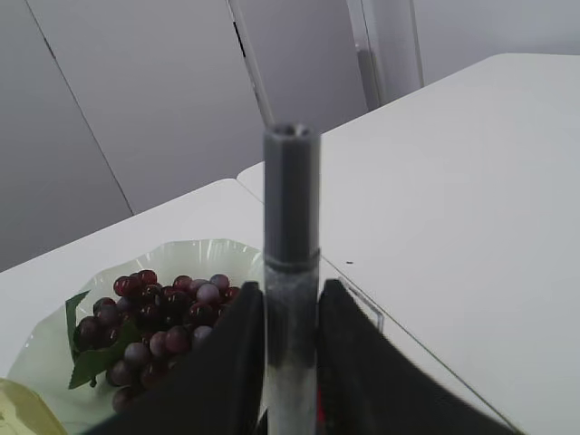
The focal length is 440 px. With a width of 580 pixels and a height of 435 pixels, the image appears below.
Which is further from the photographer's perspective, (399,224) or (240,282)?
(399,224)

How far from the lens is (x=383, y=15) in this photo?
123.0 centimetres

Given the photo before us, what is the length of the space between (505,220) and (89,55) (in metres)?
0.977

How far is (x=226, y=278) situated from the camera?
397 millimetres

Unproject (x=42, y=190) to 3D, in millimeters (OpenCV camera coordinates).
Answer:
(-618, -24, 1109)

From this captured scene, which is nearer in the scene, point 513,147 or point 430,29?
point 513,147

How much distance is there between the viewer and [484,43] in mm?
962

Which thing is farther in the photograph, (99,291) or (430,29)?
(430,29)

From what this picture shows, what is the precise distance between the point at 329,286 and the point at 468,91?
0.742 metres

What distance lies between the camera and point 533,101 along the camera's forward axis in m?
0.653

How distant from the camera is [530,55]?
839 millimetres

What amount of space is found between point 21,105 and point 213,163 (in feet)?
1.510

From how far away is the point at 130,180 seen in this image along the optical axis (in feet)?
3.804

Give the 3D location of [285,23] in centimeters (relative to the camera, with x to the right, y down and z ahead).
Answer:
(-1.6, -46.1, 116.2)

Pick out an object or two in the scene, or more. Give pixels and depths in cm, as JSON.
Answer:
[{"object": "tube", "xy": [290, 208], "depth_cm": 9.6}]

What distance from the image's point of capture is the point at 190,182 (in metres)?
1.203

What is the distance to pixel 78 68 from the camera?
1.043 m

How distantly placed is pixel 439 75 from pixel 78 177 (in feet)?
3.078
